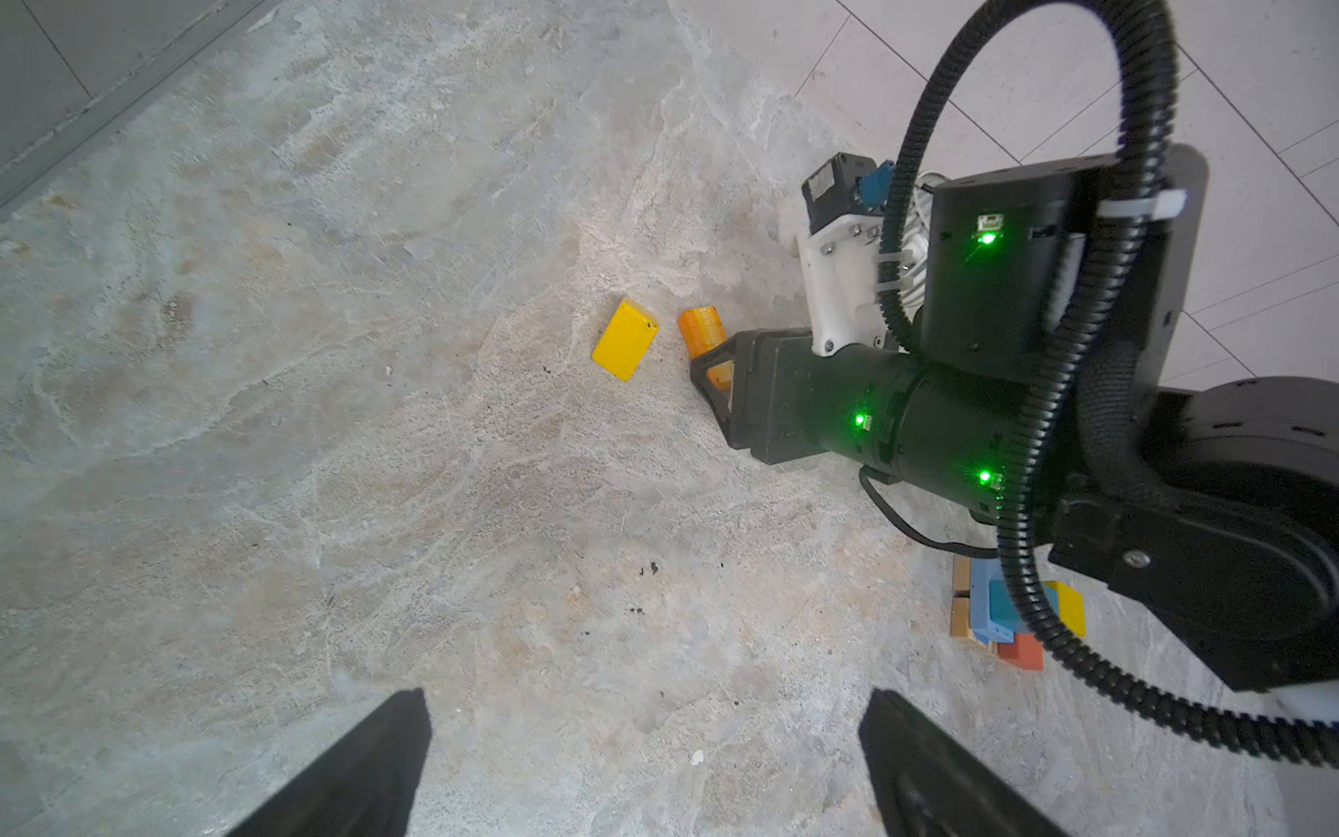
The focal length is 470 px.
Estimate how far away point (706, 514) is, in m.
0.310
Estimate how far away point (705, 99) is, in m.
0.424
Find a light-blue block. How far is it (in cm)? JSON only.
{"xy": [987, 629], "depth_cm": 35.5}
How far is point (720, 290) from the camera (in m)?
0.368
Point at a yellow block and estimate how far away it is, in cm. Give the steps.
Location: (630, 333)
Opposite edges: (608, 370), (643, 309)
Size in the image = √((643 - 608)² + (370 - 309)²) = 70 px
Physical size ≈ 4.3 cm
Depth = focal length · physical size / size in the image = 470 · 4.3 / 70 = 28.9 cm
